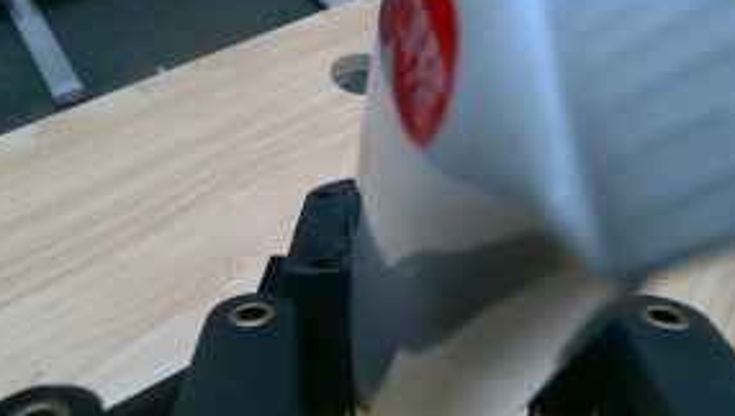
[request] Which has more distance from the camera: the surface at (34, 183) or the white packet near (543, 106)?
[reply] The surface at (34, 183)
[request] Where along the depth axis is the surface at (1, 319), counting from the camera?
[reply] 0.288m
[request] Please identify which of the surface at (574, 178) and the surface at (340, 1) is nearest the camera.
[reply] The surface at (574, 178)
[request] How much is the distance from the surface at (34, 183) to the white packet near (543, 106)?
[reply] 0.366m
[request] How far into the scene is the surface at (343, 150), counting from the camera?
[reply] 0.378m
[request] What depth does the camera see the surface at (145, 258) at?
[reply] 0.316m
[request] What's the range from the camera to the surface at (16, 78)?
[reply] 1.264m
